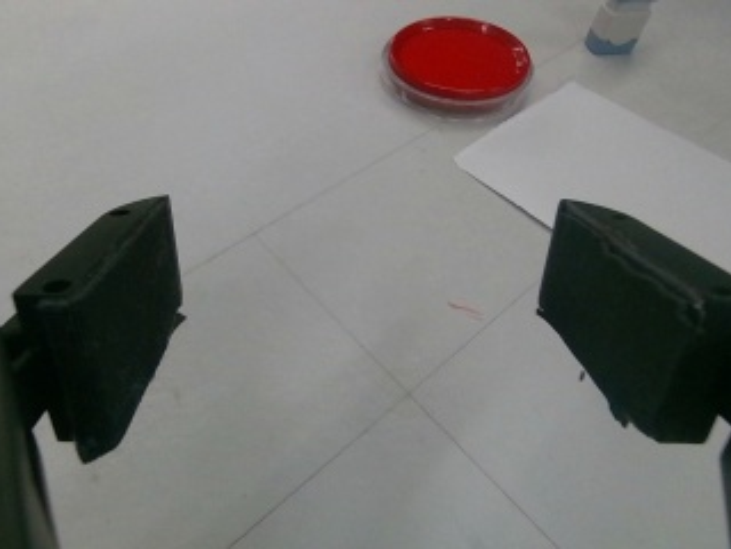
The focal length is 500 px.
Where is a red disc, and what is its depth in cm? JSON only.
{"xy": [458, 58], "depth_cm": 26.3}
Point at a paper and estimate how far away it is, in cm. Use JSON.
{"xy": [576, 149], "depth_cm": 23.8}
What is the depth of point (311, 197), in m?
0.217
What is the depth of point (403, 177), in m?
0.226
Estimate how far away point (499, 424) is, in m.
0.157
